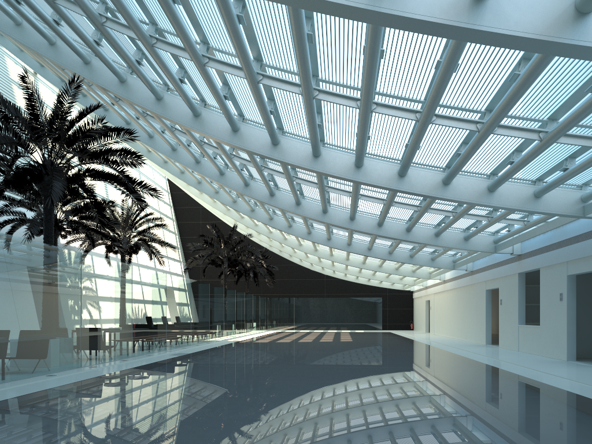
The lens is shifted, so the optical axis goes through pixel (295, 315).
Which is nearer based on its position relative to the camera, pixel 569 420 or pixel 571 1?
pixel 571 1

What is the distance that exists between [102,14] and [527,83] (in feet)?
22.4

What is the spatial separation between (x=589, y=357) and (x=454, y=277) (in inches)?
492

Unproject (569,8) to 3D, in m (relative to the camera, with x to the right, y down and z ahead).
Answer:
(2.56, -2.87, 4.71)

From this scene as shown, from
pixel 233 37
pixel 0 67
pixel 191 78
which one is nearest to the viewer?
pixel 233 37

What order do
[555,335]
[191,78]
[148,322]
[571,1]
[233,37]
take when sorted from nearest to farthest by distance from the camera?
[571,1] < [233,37] < [191,78] < [555,335] < [148,322]

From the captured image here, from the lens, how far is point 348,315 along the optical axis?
133 feet

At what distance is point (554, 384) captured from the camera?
9078mm

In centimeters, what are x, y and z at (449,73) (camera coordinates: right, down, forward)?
(191, -301, 628)

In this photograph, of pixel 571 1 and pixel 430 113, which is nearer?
pixel 571 1

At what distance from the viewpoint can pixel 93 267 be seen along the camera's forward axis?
39.9 feet

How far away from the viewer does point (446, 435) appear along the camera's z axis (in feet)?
17.2

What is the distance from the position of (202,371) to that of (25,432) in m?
5.92

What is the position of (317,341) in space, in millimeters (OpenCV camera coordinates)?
(1020, 1237, 24369)

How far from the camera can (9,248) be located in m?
9.06

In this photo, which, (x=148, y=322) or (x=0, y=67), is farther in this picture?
(x=0, y=67)

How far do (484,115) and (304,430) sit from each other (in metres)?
5.87

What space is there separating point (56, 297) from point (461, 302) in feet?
64.1

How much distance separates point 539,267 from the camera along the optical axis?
593 inches

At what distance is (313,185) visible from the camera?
561 inches

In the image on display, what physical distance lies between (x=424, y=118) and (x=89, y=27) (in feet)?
23.4

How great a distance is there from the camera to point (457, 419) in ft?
19.7

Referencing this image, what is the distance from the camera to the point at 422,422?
585 cm
